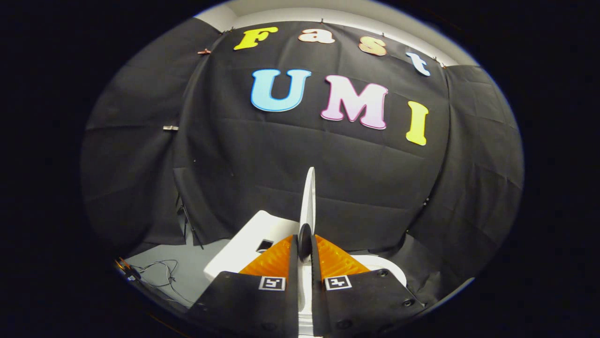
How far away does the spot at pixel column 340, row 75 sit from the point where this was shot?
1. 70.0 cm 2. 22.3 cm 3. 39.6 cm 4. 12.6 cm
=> 1.
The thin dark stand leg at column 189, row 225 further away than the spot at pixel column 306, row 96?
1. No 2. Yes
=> 2.
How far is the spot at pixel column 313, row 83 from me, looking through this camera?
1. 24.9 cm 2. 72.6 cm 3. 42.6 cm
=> 2.
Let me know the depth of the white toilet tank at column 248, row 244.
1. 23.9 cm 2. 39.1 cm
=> 2.
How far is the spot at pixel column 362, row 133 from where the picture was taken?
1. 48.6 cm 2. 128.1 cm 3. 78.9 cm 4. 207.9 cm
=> 3.
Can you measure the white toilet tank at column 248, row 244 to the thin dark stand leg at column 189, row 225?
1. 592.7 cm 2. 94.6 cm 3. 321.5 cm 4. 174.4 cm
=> 2.
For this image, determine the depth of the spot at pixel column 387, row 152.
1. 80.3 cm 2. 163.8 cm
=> 1.
